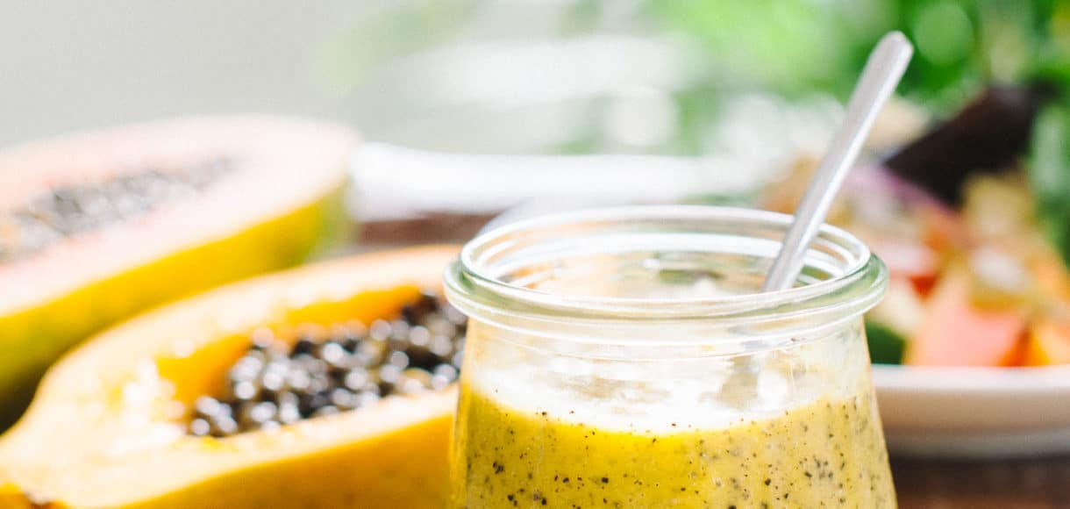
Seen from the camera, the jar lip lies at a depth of 28.2 centimetres.
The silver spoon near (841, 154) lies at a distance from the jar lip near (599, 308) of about 7.0 centimetres.
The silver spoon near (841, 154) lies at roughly 32.2 centimetres from the camera.
